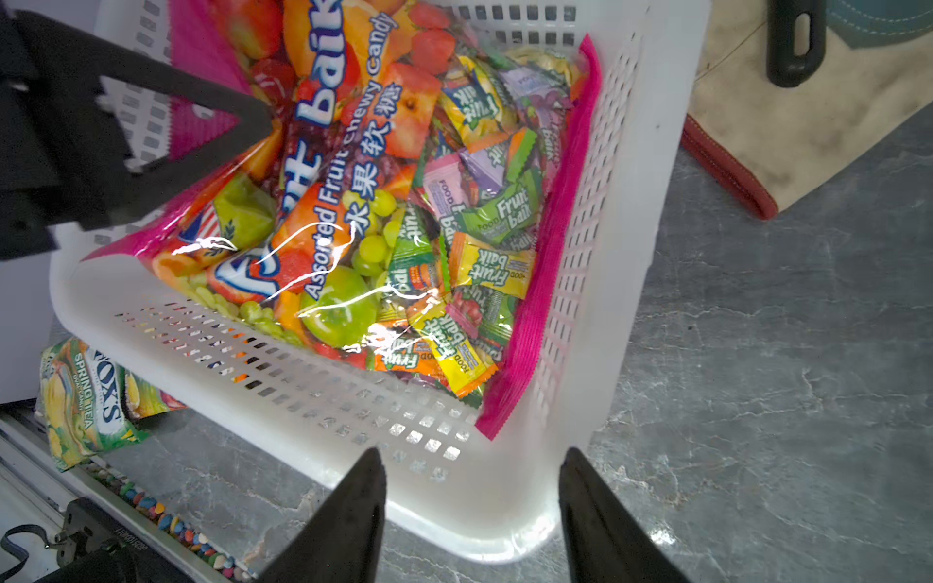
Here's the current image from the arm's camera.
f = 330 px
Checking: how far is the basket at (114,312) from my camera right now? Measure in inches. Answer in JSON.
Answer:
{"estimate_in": 8.3}
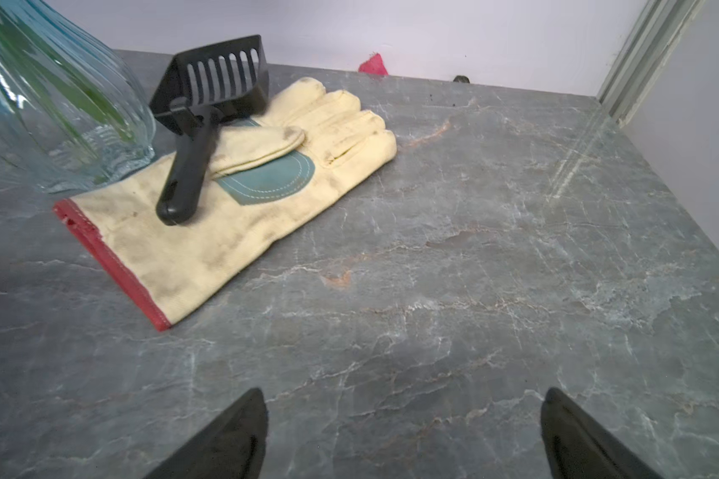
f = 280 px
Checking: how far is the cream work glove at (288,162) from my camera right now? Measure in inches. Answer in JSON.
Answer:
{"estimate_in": 9.2}
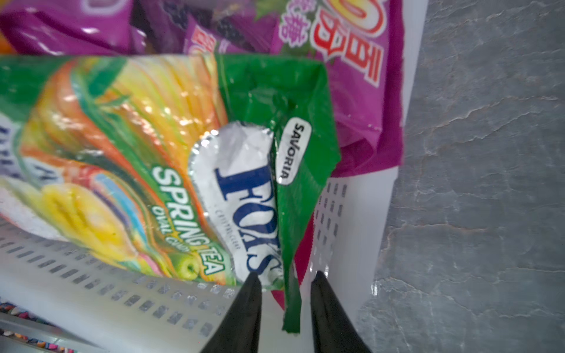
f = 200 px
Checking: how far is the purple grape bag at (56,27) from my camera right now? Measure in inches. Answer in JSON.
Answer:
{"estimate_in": 2.8}
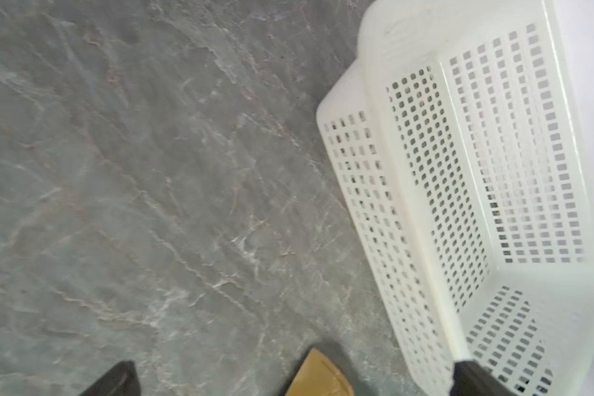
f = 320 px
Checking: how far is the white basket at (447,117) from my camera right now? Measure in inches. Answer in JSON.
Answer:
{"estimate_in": 15.5}
